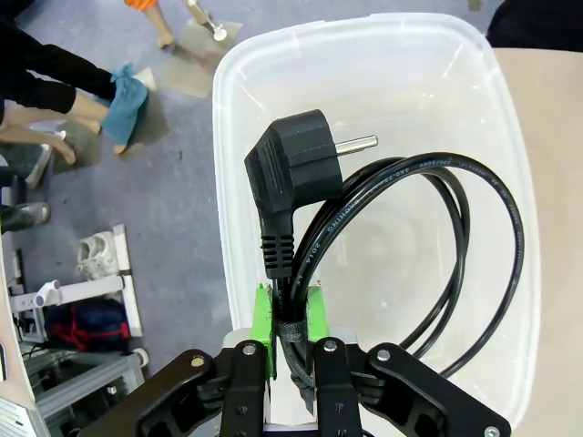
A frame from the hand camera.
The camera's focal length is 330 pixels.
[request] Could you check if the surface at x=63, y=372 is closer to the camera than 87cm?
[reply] no
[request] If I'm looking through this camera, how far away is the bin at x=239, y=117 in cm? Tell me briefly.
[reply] About 24.0cm from the camera.
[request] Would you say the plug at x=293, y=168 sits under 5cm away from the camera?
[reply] no
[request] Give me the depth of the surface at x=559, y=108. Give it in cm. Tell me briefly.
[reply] Depth: 27.2cm.
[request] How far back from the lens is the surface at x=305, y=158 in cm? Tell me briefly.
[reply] 11.4cm or so.
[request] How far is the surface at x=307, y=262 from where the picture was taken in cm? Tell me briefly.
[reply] 13.2cm, roughly.
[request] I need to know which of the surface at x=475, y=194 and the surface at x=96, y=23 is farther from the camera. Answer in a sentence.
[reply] It's the surface at x=96, y=23.
